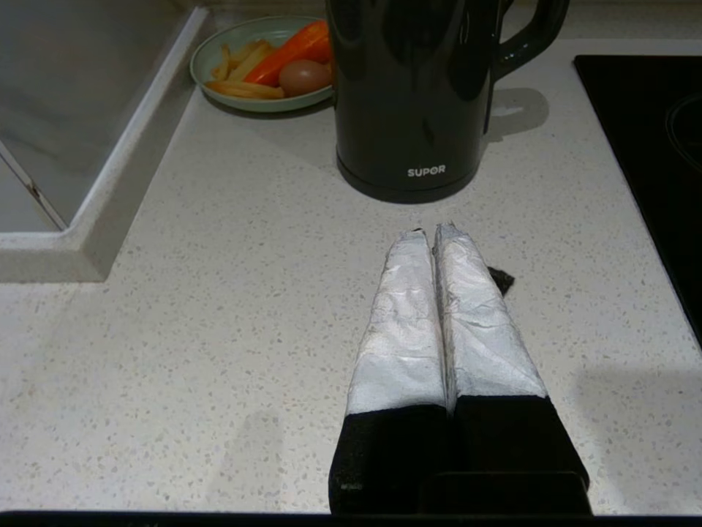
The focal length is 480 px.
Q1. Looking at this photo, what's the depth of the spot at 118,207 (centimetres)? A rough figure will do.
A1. That's 42 cm.

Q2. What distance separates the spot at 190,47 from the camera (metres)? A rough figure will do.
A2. The depth is 0.56 m.

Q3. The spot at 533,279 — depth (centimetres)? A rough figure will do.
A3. 37 cm, roughly.

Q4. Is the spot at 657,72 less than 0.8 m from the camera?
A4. yes

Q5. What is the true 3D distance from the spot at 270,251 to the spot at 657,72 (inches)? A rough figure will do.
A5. Looks like 20 in.

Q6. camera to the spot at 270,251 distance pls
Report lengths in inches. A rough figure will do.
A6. 16 in or so.

